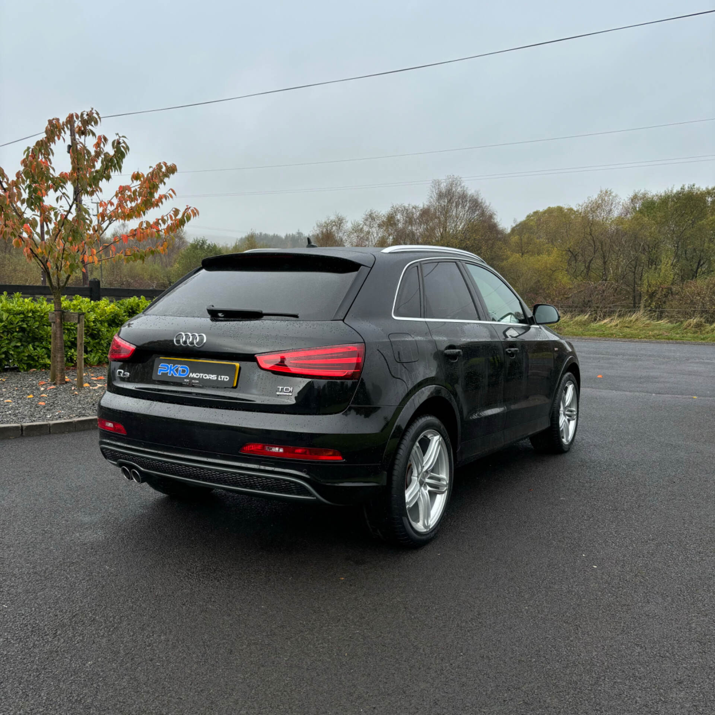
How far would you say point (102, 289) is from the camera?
14.5m

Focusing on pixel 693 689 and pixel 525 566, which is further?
pixel 525 566

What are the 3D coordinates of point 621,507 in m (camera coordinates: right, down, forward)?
(1.85, 1.05, 4.58)

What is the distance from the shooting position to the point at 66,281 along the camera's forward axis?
8.86 metres

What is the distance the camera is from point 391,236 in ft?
174

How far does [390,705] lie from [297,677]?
1.25 feet

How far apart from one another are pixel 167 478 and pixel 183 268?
58.3m

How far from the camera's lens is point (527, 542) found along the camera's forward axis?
3.88m

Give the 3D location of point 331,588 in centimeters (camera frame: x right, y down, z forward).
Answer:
(-13, 115, 325)

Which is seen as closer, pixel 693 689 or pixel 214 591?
pixel 693 689

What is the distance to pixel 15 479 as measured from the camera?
5.00 m

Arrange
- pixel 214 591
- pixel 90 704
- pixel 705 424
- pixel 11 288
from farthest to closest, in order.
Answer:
pixel 11 288 > pixel 705 424 > pixel 214 591 > pixel 90 704

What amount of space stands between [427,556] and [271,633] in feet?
3.82

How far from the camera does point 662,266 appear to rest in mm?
38531

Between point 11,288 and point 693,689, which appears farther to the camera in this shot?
point 11,288

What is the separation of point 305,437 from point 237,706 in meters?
1.22

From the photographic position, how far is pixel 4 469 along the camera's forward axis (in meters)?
5.29

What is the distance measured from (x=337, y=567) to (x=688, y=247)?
42675mm

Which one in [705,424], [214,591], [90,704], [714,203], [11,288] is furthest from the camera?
[714,203]

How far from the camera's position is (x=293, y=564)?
352 cm

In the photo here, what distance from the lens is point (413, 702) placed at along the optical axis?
2.32m

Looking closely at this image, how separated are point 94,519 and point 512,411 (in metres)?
2.96

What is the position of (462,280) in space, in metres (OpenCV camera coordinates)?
(0.75, -0.54, 4.63)
